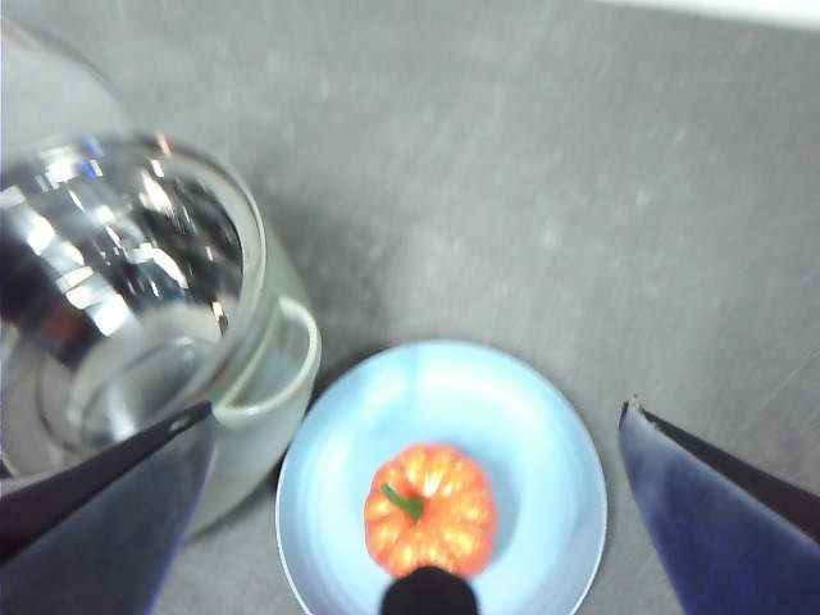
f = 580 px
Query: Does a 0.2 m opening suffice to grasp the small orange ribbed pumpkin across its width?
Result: yes
